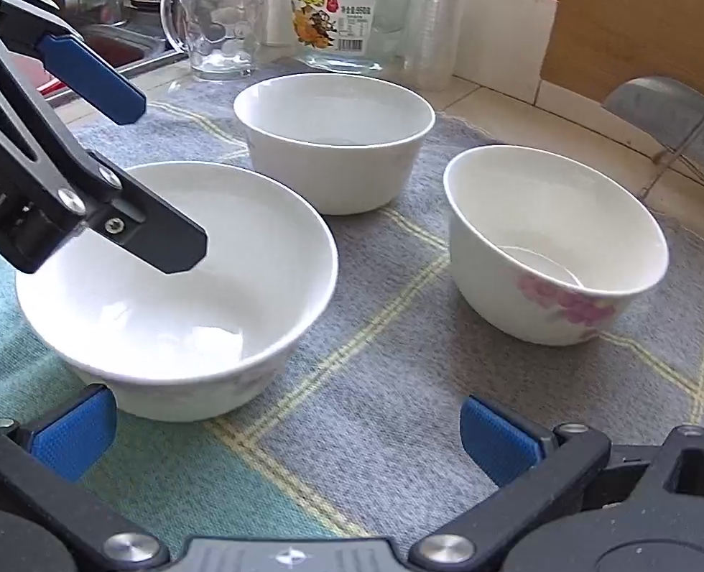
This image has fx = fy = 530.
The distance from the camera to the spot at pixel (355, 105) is 32.2 cm.
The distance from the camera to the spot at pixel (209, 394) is 15.5 cm.
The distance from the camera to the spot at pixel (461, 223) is 21.2 cm.
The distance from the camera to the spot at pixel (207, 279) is 22.6 cm.
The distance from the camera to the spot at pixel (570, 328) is 20.9 cm.
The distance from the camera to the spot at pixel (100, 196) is 11.6 cm.
